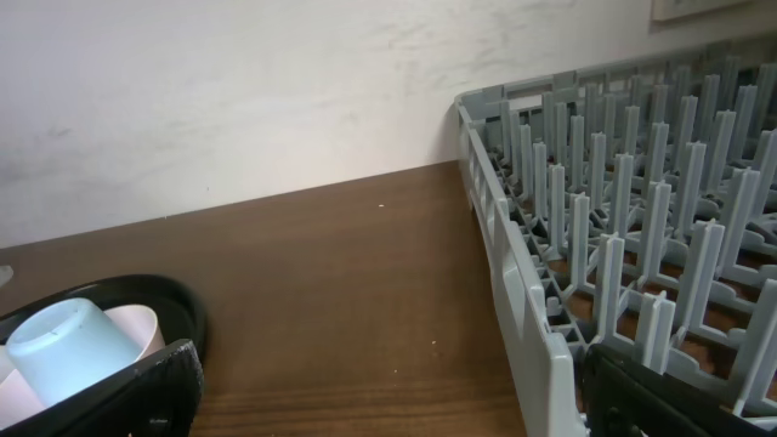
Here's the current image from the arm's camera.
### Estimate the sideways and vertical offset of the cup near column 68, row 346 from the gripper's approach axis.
0.227 m left, 0.129 m down

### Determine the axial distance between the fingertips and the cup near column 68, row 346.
0.142 m

